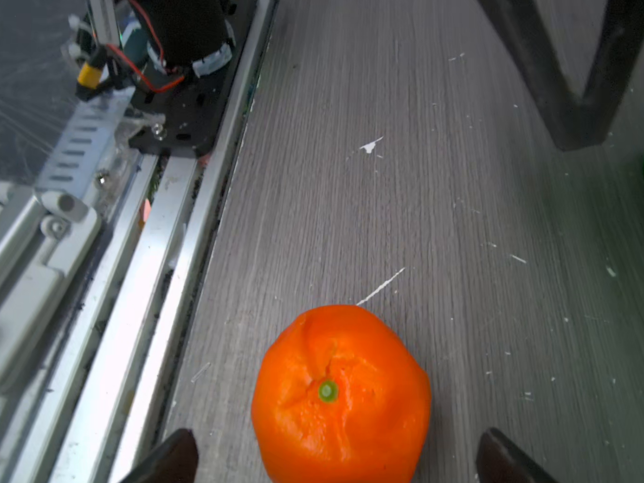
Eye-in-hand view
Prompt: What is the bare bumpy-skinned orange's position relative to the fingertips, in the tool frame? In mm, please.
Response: 0 to the right, 5 up and 13 forward

